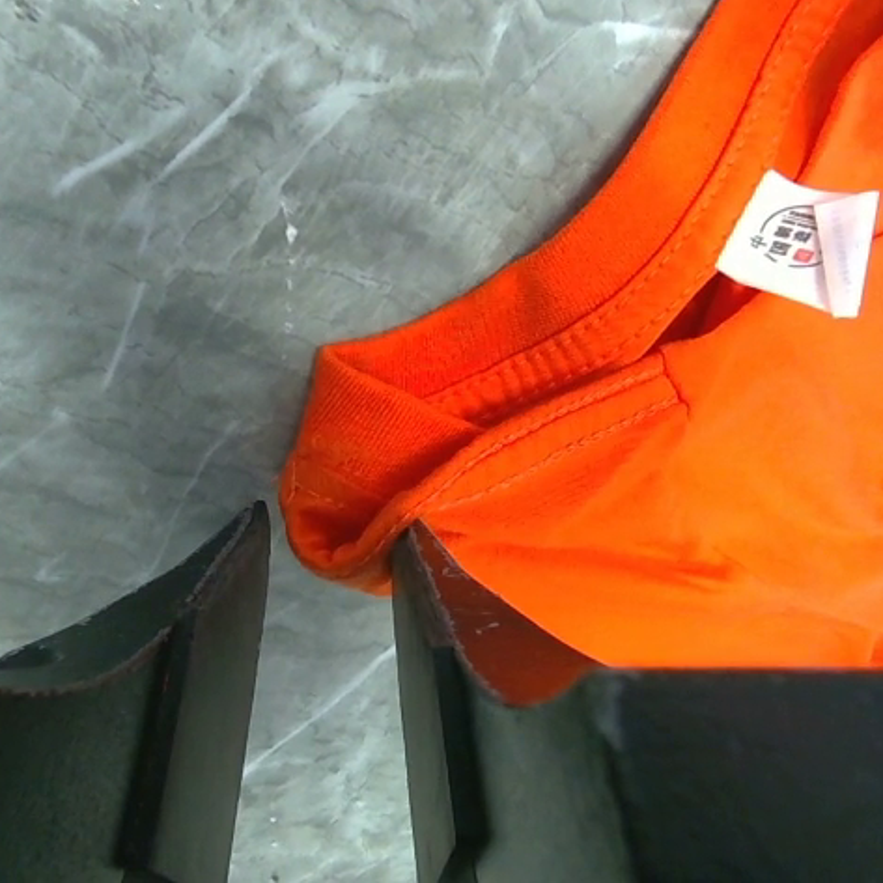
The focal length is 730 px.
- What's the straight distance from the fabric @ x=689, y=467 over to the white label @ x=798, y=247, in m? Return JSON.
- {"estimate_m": 0.058}
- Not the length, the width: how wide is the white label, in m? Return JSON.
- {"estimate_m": 0.024}
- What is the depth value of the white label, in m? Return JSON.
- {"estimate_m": 0.165}
